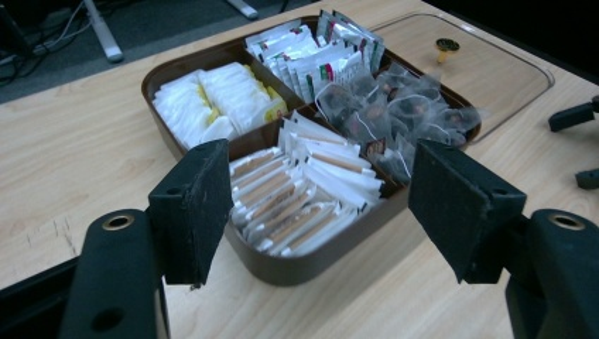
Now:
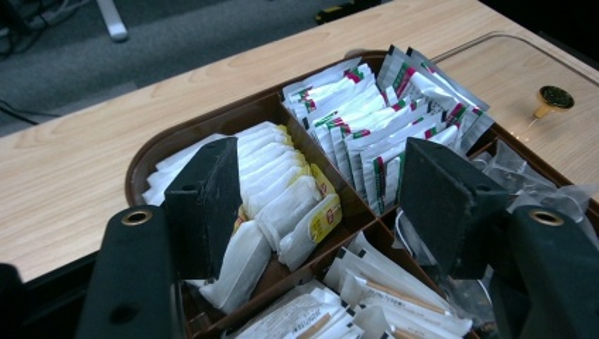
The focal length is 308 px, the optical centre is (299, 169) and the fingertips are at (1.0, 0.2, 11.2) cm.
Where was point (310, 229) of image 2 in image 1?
[265, 119]
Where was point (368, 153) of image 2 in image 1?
[301, 69]
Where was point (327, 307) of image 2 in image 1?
[272, 153]
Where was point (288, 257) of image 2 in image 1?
[249, 132]
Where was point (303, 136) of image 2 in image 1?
[261, 69]
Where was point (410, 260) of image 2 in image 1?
[325, 122]
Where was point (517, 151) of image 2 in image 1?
[403, 66]
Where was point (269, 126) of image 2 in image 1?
[237, 65]
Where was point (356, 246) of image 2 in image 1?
[292, 117]
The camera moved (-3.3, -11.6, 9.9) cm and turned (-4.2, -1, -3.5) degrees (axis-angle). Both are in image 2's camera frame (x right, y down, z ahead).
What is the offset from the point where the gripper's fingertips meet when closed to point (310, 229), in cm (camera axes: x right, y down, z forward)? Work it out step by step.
In image 1: (265, 119)
Lens distortion: small
With the camera's turn undone = (265, 119) rotated by (4.2, 1, 3.5) degrees = (274, 94)
Disparity in y = 94 − 229 = -135 px
Pixels from centre = 94 − 169 = -75 px
Depth = (focal length × move down − pixels from centre × move ahead) / disparity = (308 × (-11.6) − (-75) × 9.9) / (-135) = (-3572.8 − (-742.5)) / (-135) = -2830.3 / (-135) = 21.0 cm
Right of the camera = (x − centre x) × depth / focal length = (310 − 299) × 21.0 / 308 = 0.8 cm
Down from the camera = (y − centre y) × depth / focal length = (229 − 169) × 21.0 / 308 = 4.1 cm
From the fingertips = (right, down, depth) − fingertips = (0.8, 4.1, 21.0) − (1.0, 0.2, 11.2) = (-0.2, 3.9, 9.8) cm
Between the fingers? no
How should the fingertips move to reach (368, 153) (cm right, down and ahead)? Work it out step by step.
In image 1: (301, 69)
Lens distortion: small
With the camera's turn undone = (301, 69) rotated by (4.2, 1, 3.5) degrees = (313, 44)
Disparity in y = 44 − 153 = -109 px
Pixels from centre = 44 − 169 = -125 px
Depth = (focal length × move down − pixels from centre × move ahead) / disparity = (308 × (-11.6) − (-125) × 9.9) / (-109) = (-3572.8 − (-1237.5)) / (-109) = -2335.3 / (-109) = 21.4 cm
Right of the camera = (x − centre x) × depth / focal length = (368 − 299) × 21.4 / 308 = 4.8 cm
Down from the camera = (y − centre y) × depth / focal length = (153 − 169) × 21.4 / 308 = -1.1 cm
From the fingertips = (right, down, depth) − fingertips = (4.8, -1.1, 21.4) − (1.0, 0.2, 11.2) = (3.8, -1.3, 10.2) cm
Between the fingers? no
